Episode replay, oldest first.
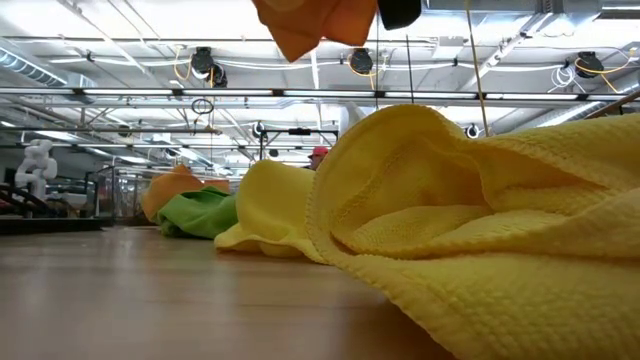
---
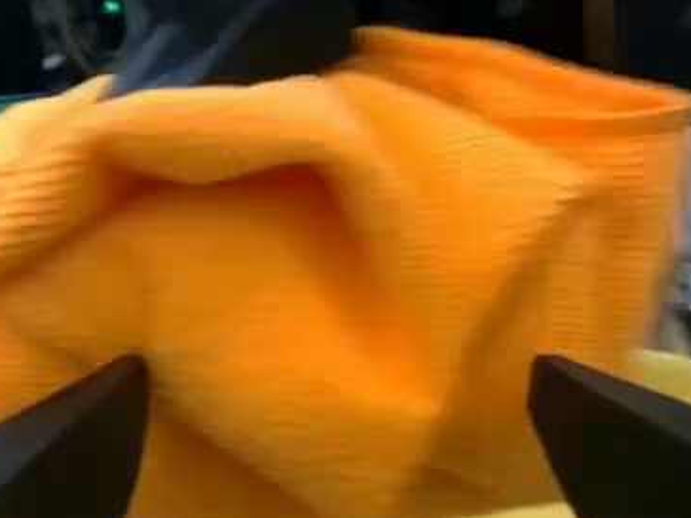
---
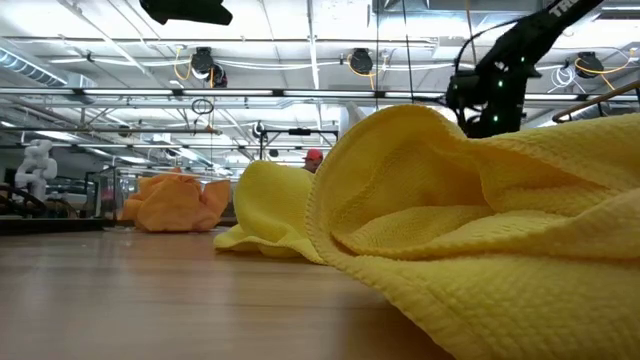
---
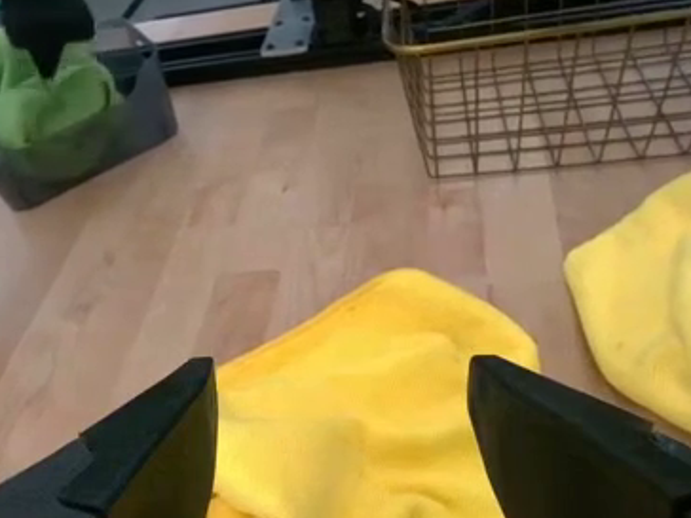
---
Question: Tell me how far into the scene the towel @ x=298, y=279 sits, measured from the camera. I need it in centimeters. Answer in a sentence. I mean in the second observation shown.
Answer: I'd say 10.7 centimetres.

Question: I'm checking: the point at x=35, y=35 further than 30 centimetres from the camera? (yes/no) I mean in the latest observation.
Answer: Yes.

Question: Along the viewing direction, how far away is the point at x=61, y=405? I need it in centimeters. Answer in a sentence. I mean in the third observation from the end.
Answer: It's 7.9 centimetres away.

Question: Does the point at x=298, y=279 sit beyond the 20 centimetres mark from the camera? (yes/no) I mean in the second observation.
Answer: No.

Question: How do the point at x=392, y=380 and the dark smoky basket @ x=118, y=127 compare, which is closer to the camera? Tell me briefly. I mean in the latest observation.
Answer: The point at x=392, y=380, I think.

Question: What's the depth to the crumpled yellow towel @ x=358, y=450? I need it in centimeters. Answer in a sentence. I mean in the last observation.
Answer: It's about 30.0 centimetres away.

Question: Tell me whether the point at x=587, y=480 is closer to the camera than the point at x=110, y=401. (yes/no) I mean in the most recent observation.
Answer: Yes.

